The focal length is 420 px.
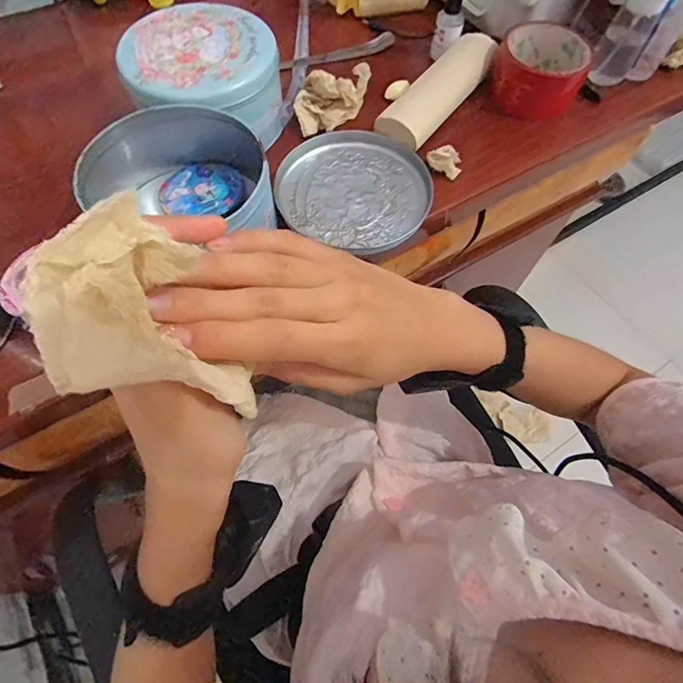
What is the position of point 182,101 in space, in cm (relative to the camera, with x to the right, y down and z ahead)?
(-12.4, -18.7, 32.8)

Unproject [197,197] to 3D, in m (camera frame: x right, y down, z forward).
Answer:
(-0.120, -0.121, 0.351)

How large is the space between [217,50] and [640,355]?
142.8 centimetres

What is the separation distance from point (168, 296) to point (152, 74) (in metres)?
0.276

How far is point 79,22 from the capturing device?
0.509 m

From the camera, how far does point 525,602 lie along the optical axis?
207 millimetres

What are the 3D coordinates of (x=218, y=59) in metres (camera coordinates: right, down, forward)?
(-0.101, -0.231, 0.344)

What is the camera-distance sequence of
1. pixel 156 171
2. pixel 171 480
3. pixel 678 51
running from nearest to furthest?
pixel 171 480
pixel 156 171
pixel 678 51

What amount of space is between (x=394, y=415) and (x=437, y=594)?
0.214 m

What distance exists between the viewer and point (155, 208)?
1.142 ft

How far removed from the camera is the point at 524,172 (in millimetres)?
403

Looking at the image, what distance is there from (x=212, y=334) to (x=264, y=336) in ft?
0.062

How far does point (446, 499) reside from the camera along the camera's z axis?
0.335m

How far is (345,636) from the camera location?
0.811ft

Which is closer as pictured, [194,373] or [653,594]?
[194,373]

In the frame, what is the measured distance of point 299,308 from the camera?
180 mm

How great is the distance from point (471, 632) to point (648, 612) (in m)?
0.083

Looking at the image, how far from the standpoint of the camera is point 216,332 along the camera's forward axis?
0.157 m

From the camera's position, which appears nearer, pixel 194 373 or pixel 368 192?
pixel 194 373

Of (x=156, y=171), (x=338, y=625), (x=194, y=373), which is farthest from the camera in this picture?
(x=156, y=171)

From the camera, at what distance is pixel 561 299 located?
52.06 inches

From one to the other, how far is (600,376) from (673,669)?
8.54 inches

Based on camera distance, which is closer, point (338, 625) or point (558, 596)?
point (558, 596)
